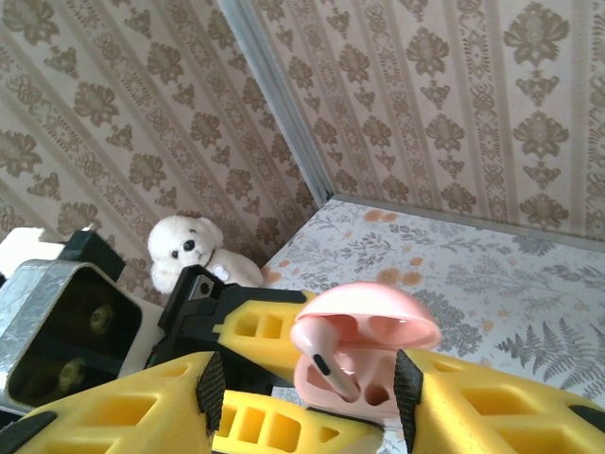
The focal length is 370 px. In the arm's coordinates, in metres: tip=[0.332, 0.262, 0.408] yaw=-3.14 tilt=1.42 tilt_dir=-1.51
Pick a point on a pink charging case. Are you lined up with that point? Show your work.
Pink charging case: pixel (379, 321)
Going straight down, the gripper lands at: (358, 436)
Offset right in the picture ≈ 0.018 m
Offset up in the picture ≈ 0.023 m
Picture right, in the arm's axes = (cos(yaw), sin(yaw)) = (cos(-3.14), sin(-3.14)) = (-1.000, -0.002)
Picture up, in the arm's axes = (-sin(yaw), cos(yaw)) = (0.002, -1.000)
Move = offset right · picture right + offset up · picture up = 0.018 · (-1.000, -0.002) + 0.023 · (0.002, -1.000) = (-0.018, -0.023) m
New position = tip + move = (0.332, 0.262) + (-0.018, -0.023) = (0.314, 0.239) m
Distance to move = √((-0.018)² + (-0.023)²) = 0.029 m
Lined up (within 0.02 m)? 0.029 ≥ 0.02, so no
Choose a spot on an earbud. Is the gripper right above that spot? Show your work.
Earbud: pixel (314, 335)
Going straight down, the gripper lands at: (358, 436)
Offset right in the picture ≈ -0.003 m
Offset up in the picture ≈ 0.020 m
Picture right, in the arm's axes = (cos(yaw), sin(yaw)) = (cos(-3.14), sin(-3.14)) = (-1.000, -0.002)
Picture up, in the arm's axes = (-sin(yaw), cos(yaw)) = (0.002, -1.000)
Move = offset right · picture right + offset up · picture up = -0.003 · (-1.000, -0.002) + 0.020 · (0.002, -1.000) = (0.003, -0.020) m
New position = tip + move = (0.332, 0.262) + (0.003, -0.020) = (0.335, 0.242) m
Distance to move = √(0.003² + (-0.020)²) = 0.02022 m
Lined up (within 0.02 m)? 0.02022 ≥ 0.02, so no
